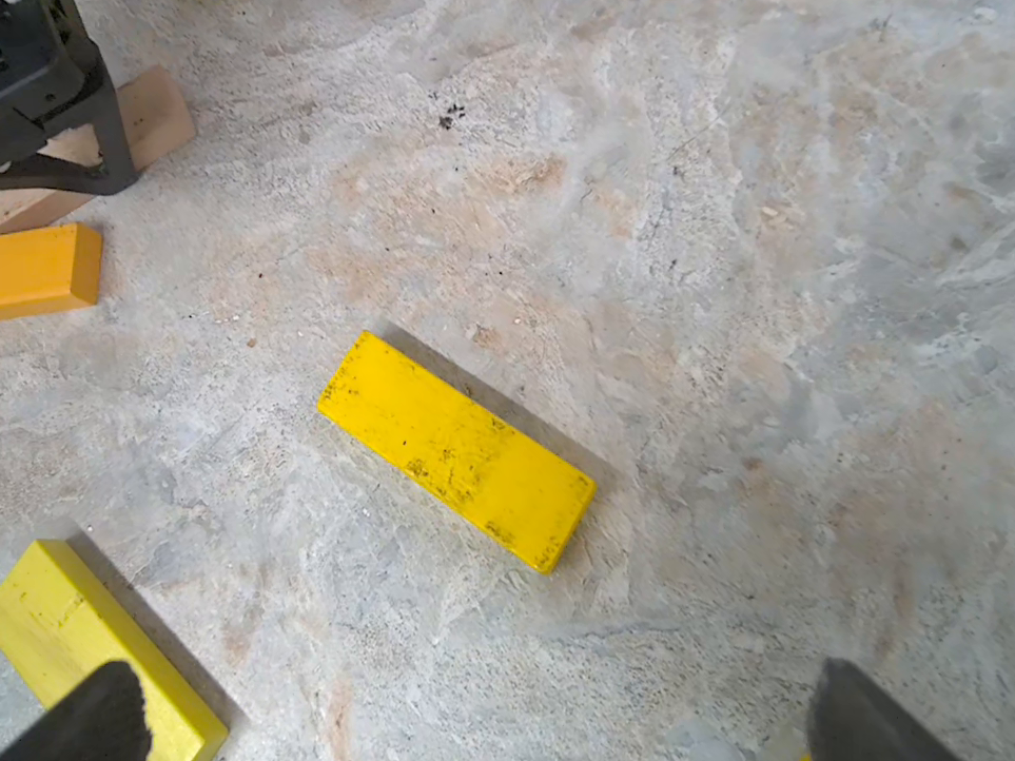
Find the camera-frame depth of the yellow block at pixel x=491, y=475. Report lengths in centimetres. about 22 cm
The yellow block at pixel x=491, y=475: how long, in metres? about 0.09 m
